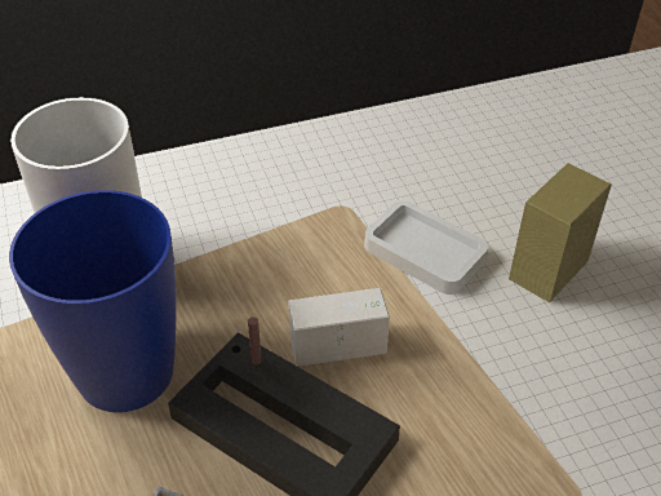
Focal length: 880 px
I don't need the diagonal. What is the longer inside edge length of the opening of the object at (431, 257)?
0.07 m
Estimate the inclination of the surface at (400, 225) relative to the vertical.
89 deg
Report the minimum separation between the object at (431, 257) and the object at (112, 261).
0.16 m
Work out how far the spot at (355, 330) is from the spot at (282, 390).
0.06 m
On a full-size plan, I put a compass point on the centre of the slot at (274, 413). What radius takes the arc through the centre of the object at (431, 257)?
0.18 m
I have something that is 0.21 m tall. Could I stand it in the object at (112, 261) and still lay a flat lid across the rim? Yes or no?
No
